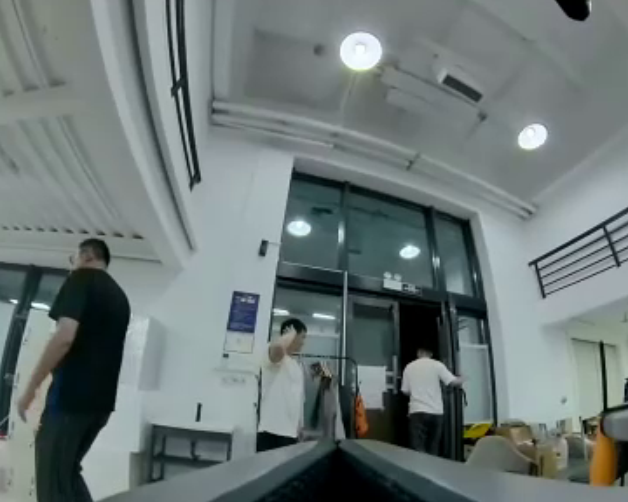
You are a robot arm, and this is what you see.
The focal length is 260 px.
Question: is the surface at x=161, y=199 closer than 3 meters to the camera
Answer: Yep

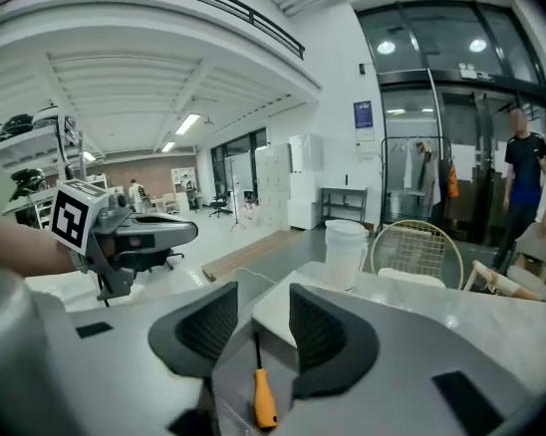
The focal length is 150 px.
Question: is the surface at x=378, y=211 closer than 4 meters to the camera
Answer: Yep

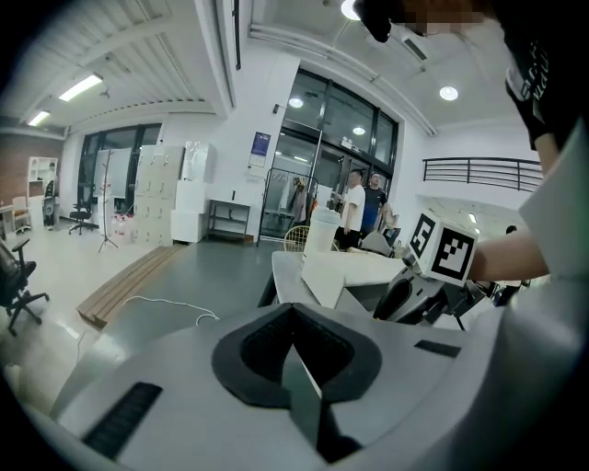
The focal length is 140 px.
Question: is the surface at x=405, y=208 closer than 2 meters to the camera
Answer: Nope

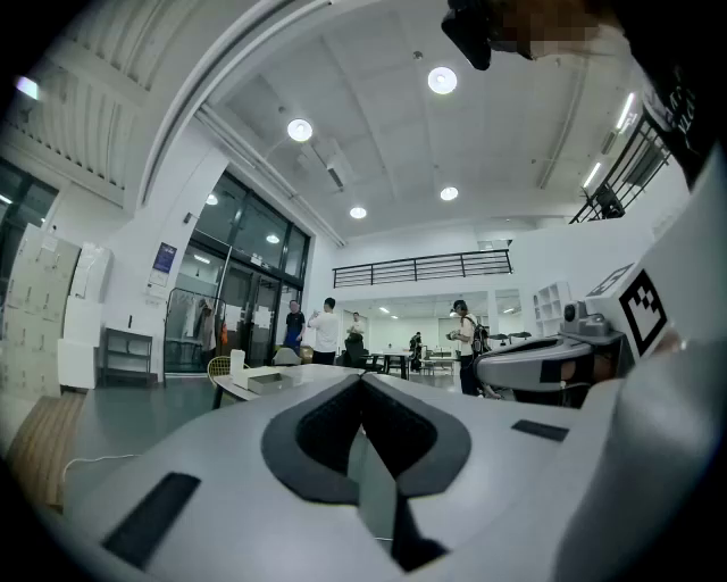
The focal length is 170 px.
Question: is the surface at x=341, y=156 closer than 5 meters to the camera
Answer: Yep

